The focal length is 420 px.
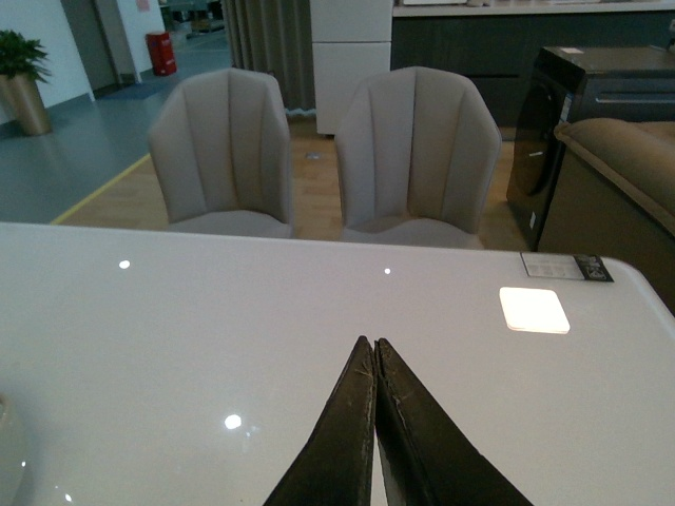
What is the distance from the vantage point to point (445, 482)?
6.1cm

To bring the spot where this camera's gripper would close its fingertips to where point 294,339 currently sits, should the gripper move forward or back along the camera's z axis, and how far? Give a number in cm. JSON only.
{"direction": "forward", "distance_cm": 49.0}

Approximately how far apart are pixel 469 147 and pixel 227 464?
1.041 m

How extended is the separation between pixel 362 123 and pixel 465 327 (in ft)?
2.628

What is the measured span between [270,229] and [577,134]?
118.4cm

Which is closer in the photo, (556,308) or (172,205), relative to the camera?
(556,308)

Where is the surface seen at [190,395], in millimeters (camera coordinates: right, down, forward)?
(-179, 168, 508)

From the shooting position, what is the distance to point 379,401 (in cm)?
8.3

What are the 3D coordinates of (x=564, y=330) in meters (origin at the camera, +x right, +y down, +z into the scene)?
(0.327, 0.105, 0.601)

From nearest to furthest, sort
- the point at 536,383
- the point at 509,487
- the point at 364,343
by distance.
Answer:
the point at 509,487 → the point at 364,343 → the point at 536,383

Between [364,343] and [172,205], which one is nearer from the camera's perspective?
[364,343]

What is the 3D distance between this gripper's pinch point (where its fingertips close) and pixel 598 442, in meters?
0.489

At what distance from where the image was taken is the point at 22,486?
415mm

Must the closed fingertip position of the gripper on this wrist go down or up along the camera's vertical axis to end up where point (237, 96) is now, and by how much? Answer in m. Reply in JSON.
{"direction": "up", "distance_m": 0.514}

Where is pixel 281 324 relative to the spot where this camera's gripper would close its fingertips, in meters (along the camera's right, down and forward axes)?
(-0.091, 0.075, 0.518)

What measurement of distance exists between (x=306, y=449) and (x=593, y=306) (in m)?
0.703

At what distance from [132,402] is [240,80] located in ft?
3.394

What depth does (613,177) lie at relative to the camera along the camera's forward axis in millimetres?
1286

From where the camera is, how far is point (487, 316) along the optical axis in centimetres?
62.9

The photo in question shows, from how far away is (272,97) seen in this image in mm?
1255

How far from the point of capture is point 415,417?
0.073 metres

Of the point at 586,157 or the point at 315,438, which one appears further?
the point at 586,157

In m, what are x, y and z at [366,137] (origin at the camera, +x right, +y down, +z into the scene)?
(0.086, -0.359, 1.251)

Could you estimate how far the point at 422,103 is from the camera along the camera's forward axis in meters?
1.208

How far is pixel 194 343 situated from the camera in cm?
58.5

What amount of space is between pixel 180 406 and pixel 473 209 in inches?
41.03

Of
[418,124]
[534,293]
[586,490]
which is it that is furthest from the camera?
[418,124]
